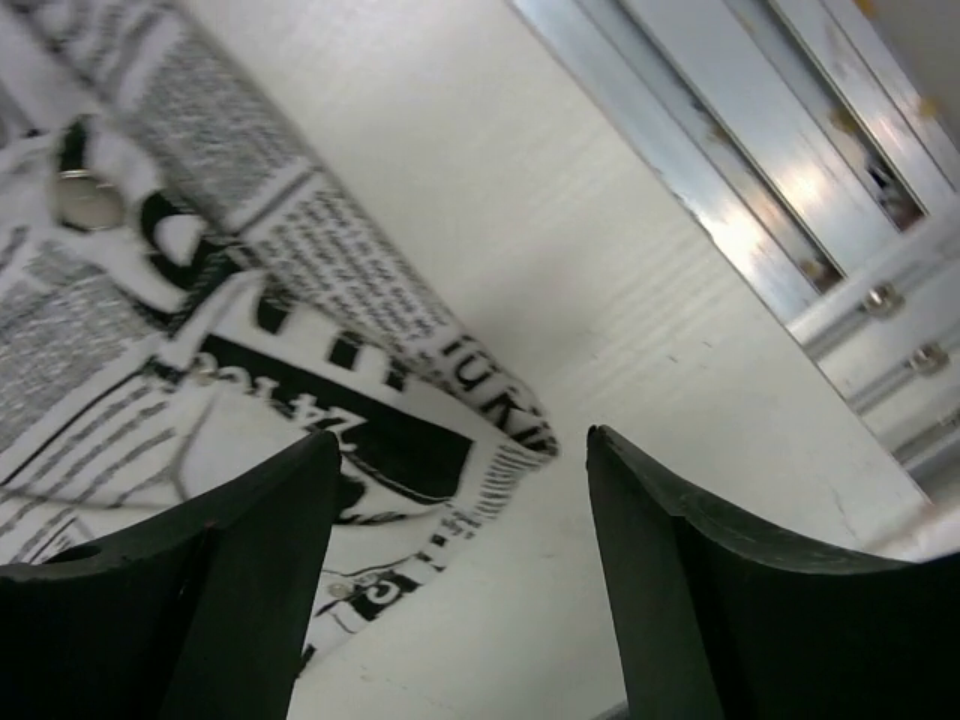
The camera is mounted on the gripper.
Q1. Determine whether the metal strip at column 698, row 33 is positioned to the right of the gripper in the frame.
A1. yes

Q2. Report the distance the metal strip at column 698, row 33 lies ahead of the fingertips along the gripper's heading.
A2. 9.4 centimeters

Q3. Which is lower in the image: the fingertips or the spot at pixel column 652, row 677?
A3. the spot at pixel column 652, row 677

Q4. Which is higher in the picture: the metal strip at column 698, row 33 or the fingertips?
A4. the metal strip at column 698, row 33

